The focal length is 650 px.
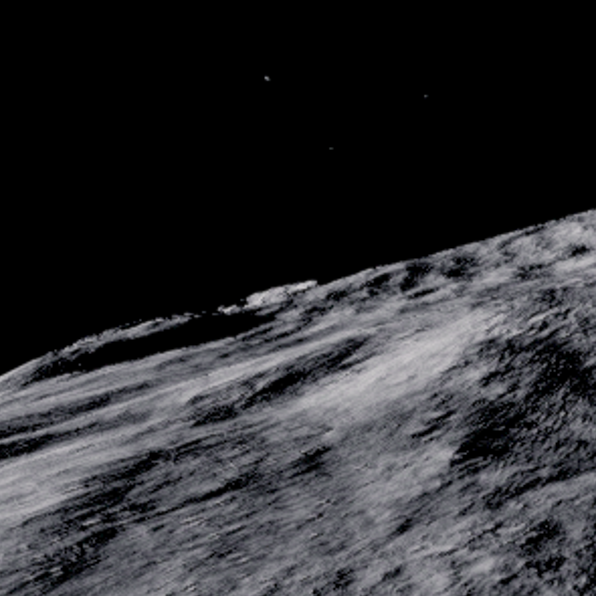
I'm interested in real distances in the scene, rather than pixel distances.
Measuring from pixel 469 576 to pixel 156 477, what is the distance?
15.3 metres

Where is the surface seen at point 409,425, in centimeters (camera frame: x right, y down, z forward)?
(405, 474, 2347)

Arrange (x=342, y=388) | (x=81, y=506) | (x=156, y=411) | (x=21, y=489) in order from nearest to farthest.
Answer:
1. (x=81, y=506)
2. (x=21, y=489)
3. (x=342, y=388)
4. (x=156, y=411)

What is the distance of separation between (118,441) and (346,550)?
24847 mm

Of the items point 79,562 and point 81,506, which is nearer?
point 79,562

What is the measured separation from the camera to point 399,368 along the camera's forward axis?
36.0 m

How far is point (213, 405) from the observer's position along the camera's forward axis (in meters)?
43.1

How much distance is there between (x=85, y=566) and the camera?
15.7 m

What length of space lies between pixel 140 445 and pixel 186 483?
11.2m

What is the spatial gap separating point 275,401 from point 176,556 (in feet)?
80.0

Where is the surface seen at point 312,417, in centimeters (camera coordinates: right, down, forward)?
(64, 564, 2978)

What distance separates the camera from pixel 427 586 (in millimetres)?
10895

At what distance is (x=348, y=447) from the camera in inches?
889

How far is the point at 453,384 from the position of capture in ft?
91.6

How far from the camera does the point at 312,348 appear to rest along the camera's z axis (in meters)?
58.0

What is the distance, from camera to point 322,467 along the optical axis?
20960 millimetres

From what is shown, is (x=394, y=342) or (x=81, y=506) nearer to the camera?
(x=81, y=506)

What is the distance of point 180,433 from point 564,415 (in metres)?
20.6

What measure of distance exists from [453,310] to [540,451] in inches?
1612

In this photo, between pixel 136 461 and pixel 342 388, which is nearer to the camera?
pixel 136 461

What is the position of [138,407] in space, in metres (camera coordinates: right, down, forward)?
(-12.41, 8.68, 49.98)

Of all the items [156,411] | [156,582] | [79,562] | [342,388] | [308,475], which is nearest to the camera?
[156,582]

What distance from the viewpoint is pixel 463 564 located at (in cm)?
1153
